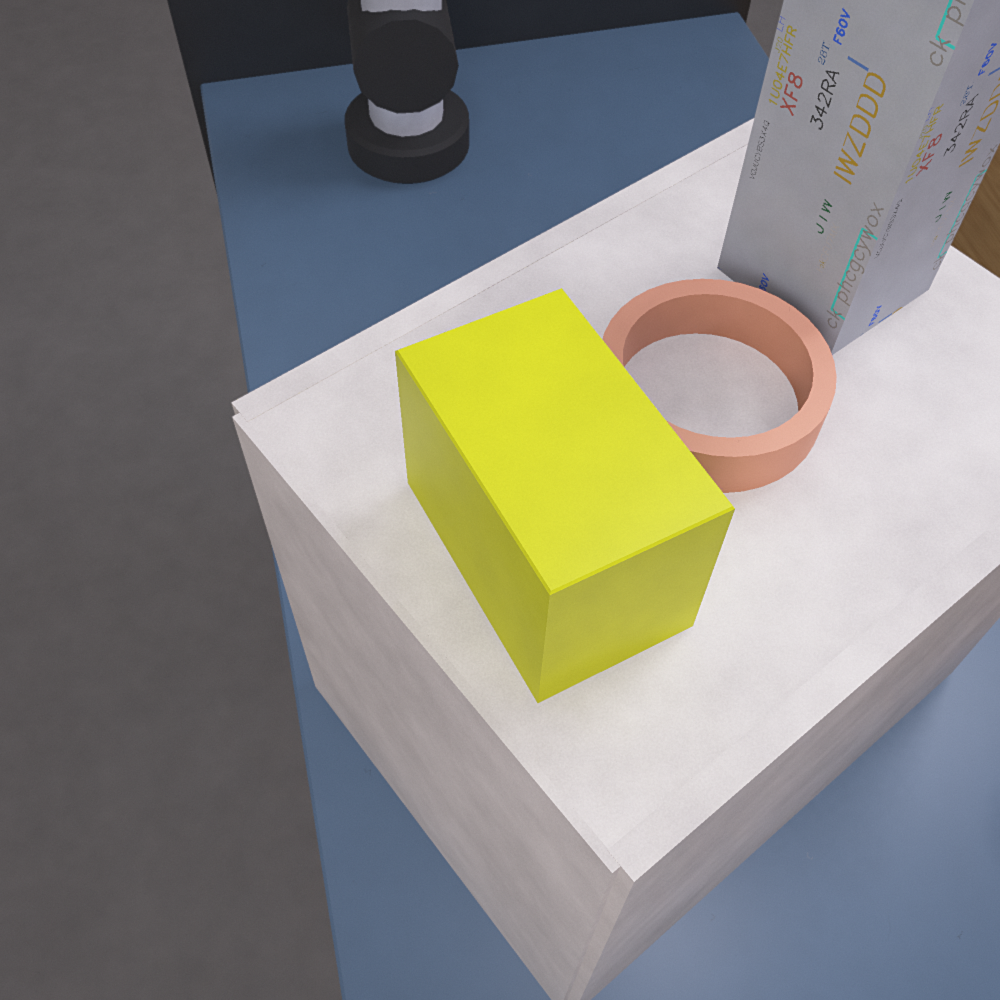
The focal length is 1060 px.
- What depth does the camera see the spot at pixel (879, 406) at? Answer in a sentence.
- In this image, the depth of the spot at pixel (879, 406) is roughly 44.2 centimeters.
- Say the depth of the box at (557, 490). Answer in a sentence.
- The box at (557, 490) has a depth from the camera of 32.0 centimeters.
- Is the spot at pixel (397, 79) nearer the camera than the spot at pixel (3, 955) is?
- yes
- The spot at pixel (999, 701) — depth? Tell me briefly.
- The depth at the spot at pixel (999, 701) is 65.4 centimeters.
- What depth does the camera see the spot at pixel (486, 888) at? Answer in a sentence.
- The spot at pixel (486, 888) appears at a camera distance of 53.6 centimeters.
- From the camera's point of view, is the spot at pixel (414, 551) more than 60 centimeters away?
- no
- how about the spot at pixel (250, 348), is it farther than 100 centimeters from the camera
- no
